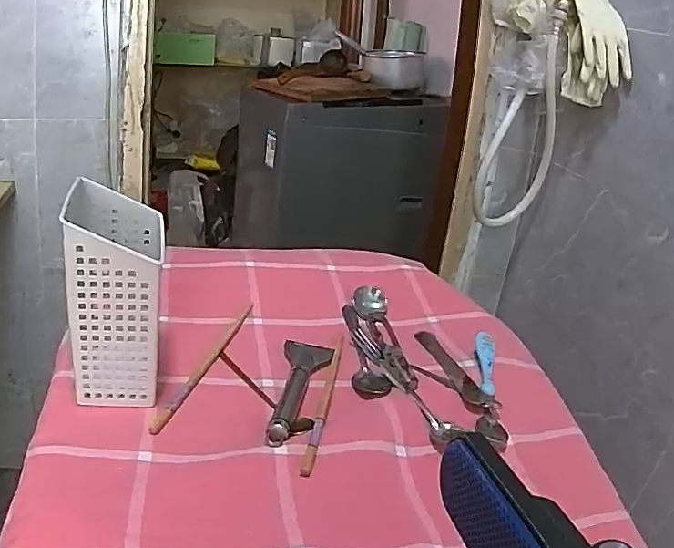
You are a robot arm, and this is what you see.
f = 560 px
Please tell me the depth of the spot at (120, 340) as seen from the camera. (in centimetres) No need to be exact. Format: JSON Answer: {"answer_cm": 41}
Does the spot at (235, 544) or the spot at (566, 97) sit farther from the camera? Format: JSON Answer: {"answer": "spot at (566, 97)"}
distance from camera to the spot at (484, 73) in centimetres? No need to be exact. Format: JSON Answer: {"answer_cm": 110}
How far does the camera sit from the spot at (587, 199) in centimetres? No need to be exact. Format: JSON Answer: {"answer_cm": 99}
Is the spot at (128, 227) or the spot at (658, 523) the nearer one? Format: JSON Answer: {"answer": "spot at (128, 227)"}
Could you tell me how far apart the spot at (566, 97) and the spot at (587, 199) really are in centimetres? No need to be exact. Format: JSON Answer: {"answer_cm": 19}
Now find how far the spot at (658, 523) is from the spot at (235, 544). (in centimetres) No need to be exact. Format: JSON Answer: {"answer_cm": 78}
